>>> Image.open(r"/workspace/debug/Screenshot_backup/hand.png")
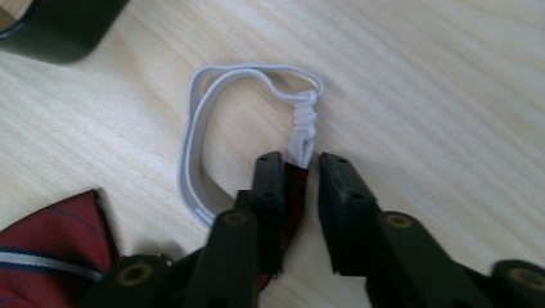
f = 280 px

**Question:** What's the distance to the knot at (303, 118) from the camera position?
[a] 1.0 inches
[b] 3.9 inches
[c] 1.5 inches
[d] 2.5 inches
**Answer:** b

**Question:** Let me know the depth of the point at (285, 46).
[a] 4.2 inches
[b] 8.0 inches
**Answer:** a

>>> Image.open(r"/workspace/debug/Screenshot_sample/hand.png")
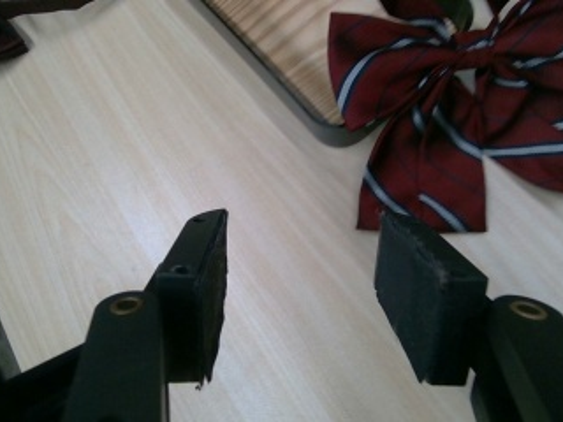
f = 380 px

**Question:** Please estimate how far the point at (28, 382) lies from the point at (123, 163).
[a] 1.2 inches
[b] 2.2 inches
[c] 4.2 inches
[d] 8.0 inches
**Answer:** d

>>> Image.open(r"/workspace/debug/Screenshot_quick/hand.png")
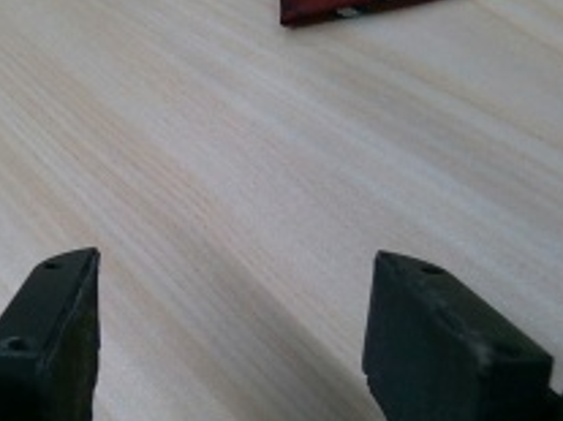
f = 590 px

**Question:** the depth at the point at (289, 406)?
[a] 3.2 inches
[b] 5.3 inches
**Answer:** b

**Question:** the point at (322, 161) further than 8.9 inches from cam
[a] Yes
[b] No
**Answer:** b

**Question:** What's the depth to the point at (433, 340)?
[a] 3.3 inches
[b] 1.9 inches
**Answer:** a

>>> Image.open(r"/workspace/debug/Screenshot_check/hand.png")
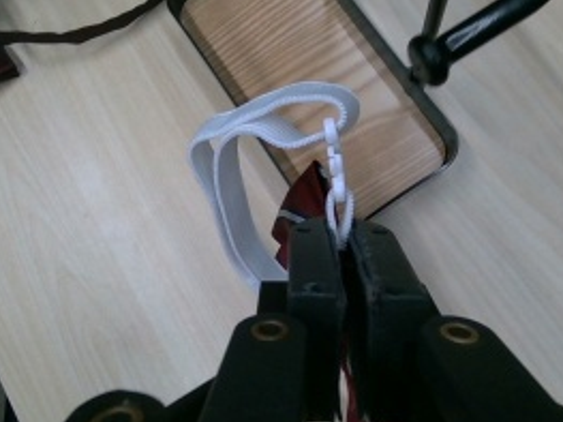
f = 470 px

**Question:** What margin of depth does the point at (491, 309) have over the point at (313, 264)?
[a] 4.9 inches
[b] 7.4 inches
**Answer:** b

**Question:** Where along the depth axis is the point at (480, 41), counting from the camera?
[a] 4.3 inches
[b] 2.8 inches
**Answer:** a

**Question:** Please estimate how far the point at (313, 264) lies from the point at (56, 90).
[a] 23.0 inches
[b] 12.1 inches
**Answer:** b

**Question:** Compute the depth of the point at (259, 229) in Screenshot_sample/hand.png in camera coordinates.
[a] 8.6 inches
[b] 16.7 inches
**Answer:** a

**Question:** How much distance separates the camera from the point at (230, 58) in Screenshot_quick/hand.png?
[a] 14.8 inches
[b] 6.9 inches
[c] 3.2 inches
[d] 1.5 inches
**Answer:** b

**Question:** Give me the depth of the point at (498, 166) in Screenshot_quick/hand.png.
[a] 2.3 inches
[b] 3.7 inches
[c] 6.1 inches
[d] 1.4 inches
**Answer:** c

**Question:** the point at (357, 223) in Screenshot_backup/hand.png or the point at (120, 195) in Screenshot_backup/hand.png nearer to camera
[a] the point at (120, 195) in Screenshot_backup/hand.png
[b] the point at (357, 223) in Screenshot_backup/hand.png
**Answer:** b

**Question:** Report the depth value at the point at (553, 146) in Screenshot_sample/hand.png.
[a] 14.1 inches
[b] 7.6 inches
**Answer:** b

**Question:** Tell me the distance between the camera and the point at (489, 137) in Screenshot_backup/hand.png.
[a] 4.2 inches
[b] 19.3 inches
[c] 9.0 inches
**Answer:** a

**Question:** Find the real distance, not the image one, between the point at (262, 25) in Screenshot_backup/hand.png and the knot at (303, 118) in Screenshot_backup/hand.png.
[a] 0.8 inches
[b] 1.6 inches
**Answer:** b

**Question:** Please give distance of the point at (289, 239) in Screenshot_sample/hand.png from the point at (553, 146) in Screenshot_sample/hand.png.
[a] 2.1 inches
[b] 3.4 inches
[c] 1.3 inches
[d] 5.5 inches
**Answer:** d

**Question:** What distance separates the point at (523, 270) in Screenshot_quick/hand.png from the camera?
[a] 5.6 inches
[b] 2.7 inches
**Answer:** a

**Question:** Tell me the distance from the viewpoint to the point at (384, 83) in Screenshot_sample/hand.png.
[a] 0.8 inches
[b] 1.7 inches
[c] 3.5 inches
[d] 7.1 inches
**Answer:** d

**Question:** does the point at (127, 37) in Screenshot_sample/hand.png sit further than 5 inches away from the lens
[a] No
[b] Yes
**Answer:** b

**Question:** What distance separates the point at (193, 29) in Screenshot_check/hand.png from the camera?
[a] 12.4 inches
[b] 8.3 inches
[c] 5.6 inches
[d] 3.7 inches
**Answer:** a

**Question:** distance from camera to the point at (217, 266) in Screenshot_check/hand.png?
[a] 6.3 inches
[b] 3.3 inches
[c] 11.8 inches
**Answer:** c

